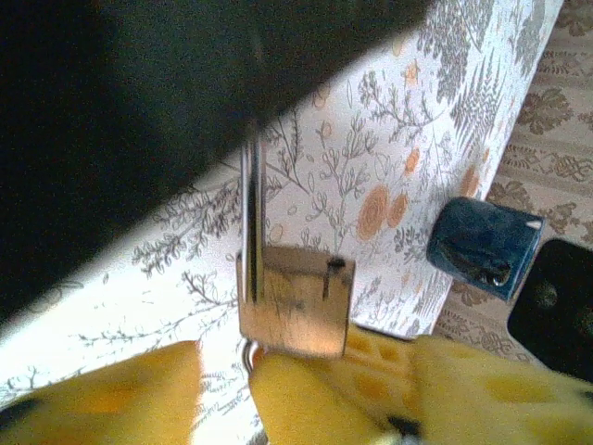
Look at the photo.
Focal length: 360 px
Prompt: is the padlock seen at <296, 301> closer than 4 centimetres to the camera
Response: nope

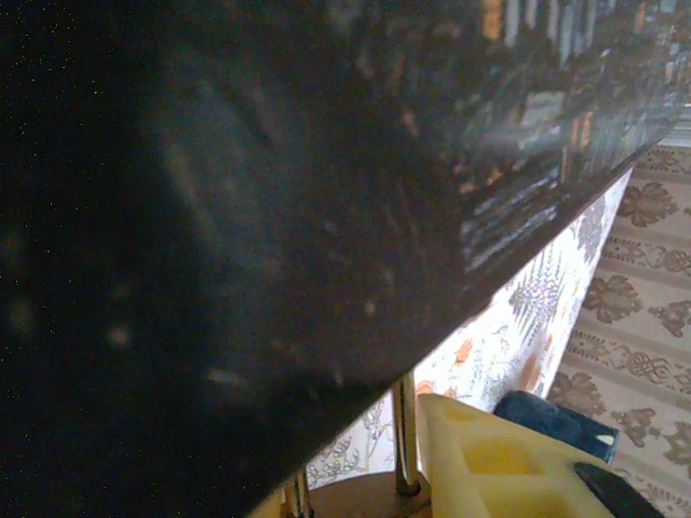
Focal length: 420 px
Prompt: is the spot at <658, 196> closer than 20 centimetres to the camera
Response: nope

